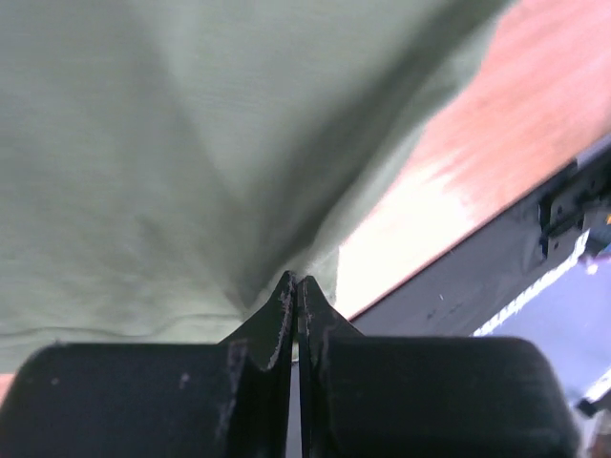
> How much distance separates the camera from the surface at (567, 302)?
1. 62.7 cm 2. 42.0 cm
2
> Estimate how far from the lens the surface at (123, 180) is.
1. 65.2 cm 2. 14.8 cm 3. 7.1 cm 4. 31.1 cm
2
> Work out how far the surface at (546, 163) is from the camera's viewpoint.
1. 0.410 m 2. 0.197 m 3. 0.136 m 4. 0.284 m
4
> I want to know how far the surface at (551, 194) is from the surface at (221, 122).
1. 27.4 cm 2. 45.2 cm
1
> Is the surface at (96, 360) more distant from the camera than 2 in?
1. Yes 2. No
2
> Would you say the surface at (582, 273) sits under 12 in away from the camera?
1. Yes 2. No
2
